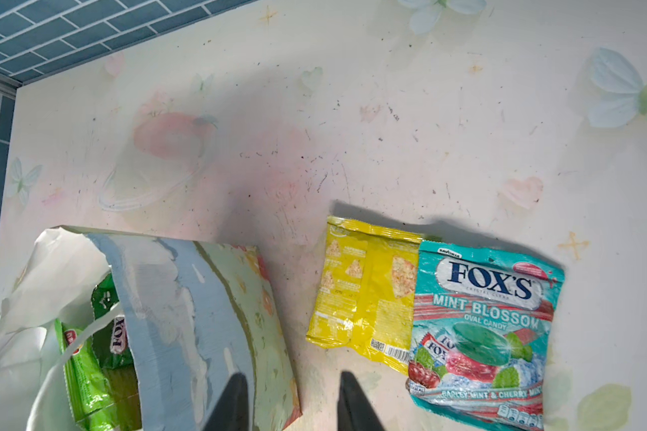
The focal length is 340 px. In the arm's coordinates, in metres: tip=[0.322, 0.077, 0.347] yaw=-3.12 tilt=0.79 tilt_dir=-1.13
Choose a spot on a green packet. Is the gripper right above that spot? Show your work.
Green packet: pixel (109, 340)
Spot straight below the gripper: (391, 309)
Error right in the picture: about -0.243 m
Error up in the picture: about -0.024 m
Picture right, in the arm's axes = (cos(yaw), sin(yaw)) = (cos(-3.12), sin(-3.12)) = (-1.000, -0.022)
Picture up, in the arm's axes = (-sin(yaw), cos(yaw)) = (0.022, -1.000)
Move = error right * picture right + error up * picture up = -0.243 * (-1.000, -0.022) + (-0.024) * (0.022, -1.000) = (0.242, 0.029) m
New position = tip + move = (0.322, 0.077) + (0.242, 0.029) = (0.564, 0.106) m
Distance to move = sqrt(0.242^2 + 0.029^2) = 0.244 m
Lined up (within 0.02 m)? 0.244 >= 0.02, so no
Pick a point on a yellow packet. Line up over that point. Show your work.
Yellow packet: pixel (366, 288)
Spot straight below the gripper: (391, 309)
Error right in the picture: about -0.025 m
Error up in the picture: about 0.022 m
Picture right, in the arm's axes = (cos(yaw), sin(yaw)) = (cos(-3.12), sin(-3.12)) = (-1.000, -0.022)
Picture up, in the arm's axes = (-sin(yaw), cos(yaw)) = (0.022, -1.000)
Move = error right * picture right + error up * picture up = -0.025 * (-1.000, -0.022) + 0.022 * (0.022, -1.000) = (0.025, -0.021) m
New position = tip + move = (0.322, 0.077) + (0.025, -0.021) = (0.347, 0.056) m
Distance to move = sqrt(0.025^2 + (-0.021)^2) = 0.033 m
Lined up before moving (within 0.02 m)? 0.033 >= 0.02, so no
